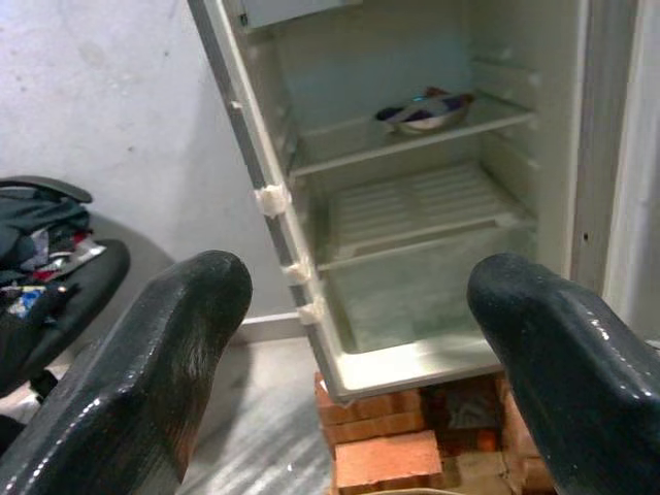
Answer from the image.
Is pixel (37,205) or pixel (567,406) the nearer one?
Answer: pixel (567,406)
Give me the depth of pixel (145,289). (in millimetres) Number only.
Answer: 76
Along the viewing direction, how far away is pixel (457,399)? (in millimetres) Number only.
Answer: 936
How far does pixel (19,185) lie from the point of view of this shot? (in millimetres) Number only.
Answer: 1030
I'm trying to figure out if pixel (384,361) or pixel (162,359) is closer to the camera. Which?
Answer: pixel (162,359)
